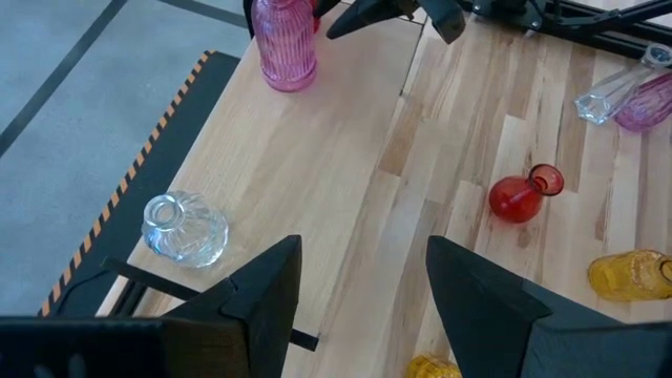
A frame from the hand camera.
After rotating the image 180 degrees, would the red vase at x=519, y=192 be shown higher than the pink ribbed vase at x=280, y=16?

Yes

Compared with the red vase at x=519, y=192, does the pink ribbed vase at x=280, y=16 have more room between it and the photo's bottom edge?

Yes

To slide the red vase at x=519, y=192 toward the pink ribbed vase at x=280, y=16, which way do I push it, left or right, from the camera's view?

Left

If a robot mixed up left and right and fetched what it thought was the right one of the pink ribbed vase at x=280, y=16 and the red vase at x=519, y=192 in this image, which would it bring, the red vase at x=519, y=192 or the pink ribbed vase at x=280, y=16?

The pink ribbed vase

